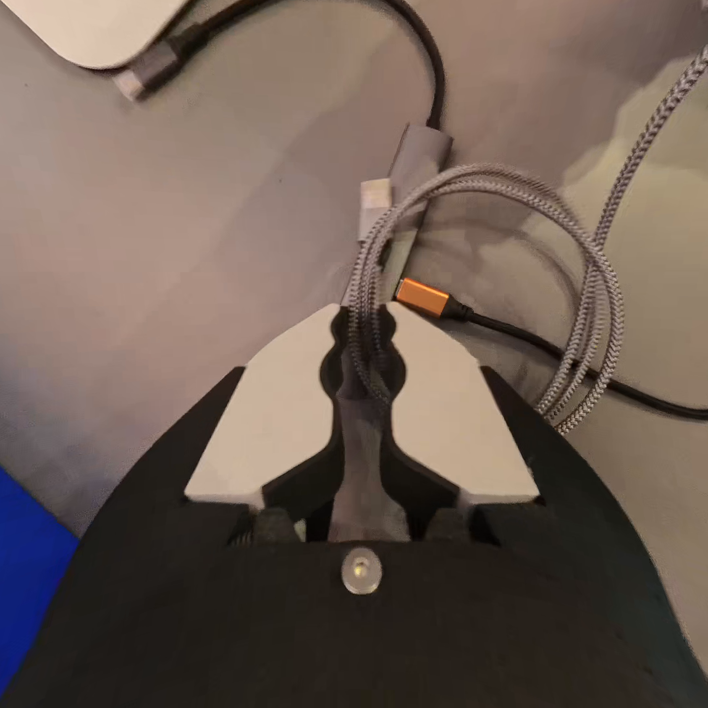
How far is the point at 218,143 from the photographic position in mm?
151

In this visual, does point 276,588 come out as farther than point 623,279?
No

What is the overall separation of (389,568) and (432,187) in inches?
4.87

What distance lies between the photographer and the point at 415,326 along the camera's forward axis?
0.357ft

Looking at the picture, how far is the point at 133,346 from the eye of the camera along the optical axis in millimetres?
161

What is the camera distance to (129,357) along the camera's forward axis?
162mm

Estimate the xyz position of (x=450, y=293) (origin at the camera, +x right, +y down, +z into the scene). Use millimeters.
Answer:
(44, -28, 150)

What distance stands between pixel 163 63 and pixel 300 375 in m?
0.160

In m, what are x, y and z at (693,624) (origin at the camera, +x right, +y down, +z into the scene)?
(0.151, 0.120, 0.153)

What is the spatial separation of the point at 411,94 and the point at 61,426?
22.3 cm

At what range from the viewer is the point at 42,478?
0.169 meters

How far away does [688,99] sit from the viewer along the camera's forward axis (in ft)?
0.445

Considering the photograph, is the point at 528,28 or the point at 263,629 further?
the point at 528,28

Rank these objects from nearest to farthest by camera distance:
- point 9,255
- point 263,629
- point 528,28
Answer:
point 263,629 → point 528,28 → point 9,255

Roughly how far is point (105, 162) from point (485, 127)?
17.4 centimetres

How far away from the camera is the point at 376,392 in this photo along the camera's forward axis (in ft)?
0.478

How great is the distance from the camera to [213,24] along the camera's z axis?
14.2 centimetres

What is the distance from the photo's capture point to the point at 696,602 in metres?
0.152

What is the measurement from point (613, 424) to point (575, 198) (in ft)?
0.334

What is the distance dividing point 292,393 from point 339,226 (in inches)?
3.71

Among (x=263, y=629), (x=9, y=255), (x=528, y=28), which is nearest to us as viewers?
(x=263, y=629)

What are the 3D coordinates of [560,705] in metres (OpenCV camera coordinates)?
(0.023, 0.039, 0.040)

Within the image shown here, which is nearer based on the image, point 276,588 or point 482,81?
point 276,588
